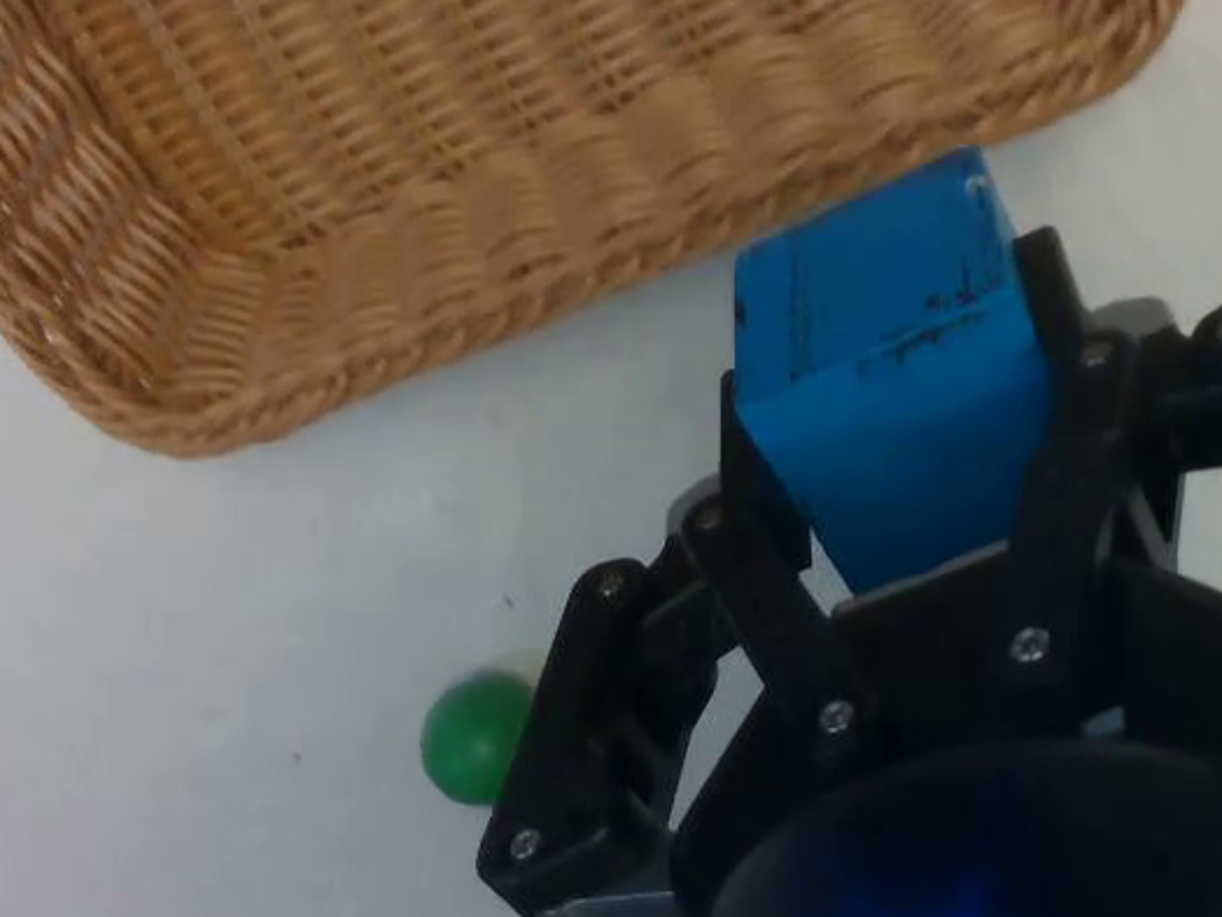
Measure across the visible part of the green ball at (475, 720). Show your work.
Physical size ≈ 4.3 cm
Edges: (448, 795), (493, 672)
Apparent size = √((493 − 448)² + (795 − 672)²) = 131 px
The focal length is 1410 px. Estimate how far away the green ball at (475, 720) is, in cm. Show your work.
Depth = focal length × physical size / apparent size = 1410 × 4.3 / 131 = 46.3 cm
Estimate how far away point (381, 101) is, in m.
0.373
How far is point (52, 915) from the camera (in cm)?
58.2
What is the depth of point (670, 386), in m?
0.428
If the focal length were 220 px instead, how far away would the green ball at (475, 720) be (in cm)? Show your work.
Depth = focal length × physical size / apparent size = 220 × 4.3 / 131 = 7.2 cm
